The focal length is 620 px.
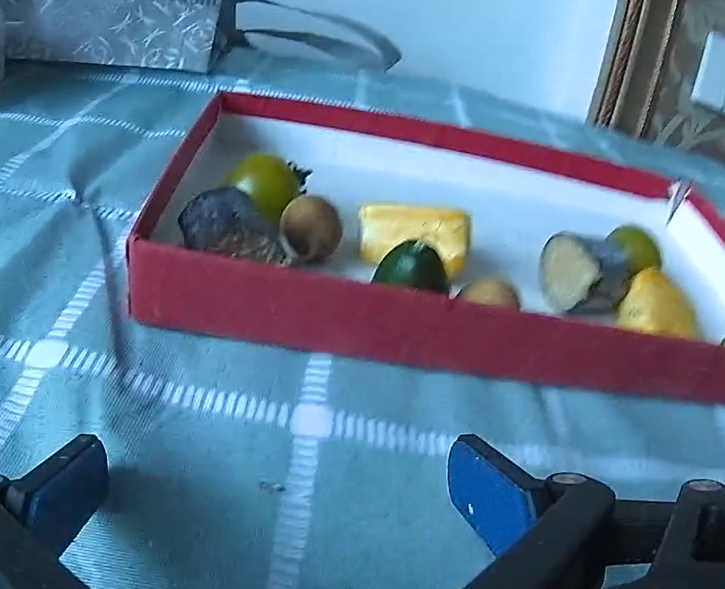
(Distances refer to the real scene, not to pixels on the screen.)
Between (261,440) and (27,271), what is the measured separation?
0.120m

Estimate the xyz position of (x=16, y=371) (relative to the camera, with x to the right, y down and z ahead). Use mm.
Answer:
(-111, 25, 179)

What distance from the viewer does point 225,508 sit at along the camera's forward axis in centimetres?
15.9

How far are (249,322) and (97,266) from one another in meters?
0.072

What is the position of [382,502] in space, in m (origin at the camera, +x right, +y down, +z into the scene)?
(0.007, 0.060, 0.174)

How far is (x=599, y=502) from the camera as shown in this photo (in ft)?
0.303

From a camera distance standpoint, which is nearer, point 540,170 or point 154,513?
point 154,513

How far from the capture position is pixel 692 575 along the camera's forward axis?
0.067 meters

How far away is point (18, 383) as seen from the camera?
0.175m

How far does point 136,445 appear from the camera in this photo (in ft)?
0.553

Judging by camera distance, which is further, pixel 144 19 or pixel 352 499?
pixel 144 19

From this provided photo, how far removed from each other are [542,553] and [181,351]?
6.17 inches

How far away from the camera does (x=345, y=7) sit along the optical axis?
705 millimetres

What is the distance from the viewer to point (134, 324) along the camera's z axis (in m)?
0.212

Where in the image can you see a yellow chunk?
[414, 231]

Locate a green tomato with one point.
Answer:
(262, 182)

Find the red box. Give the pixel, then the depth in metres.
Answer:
[462, 333], 0.212 metres

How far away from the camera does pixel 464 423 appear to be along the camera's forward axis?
8.21 inches

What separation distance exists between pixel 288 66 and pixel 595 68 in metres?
0.381

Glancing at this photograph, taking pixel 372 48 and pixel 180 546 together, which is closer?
pixel 180 546
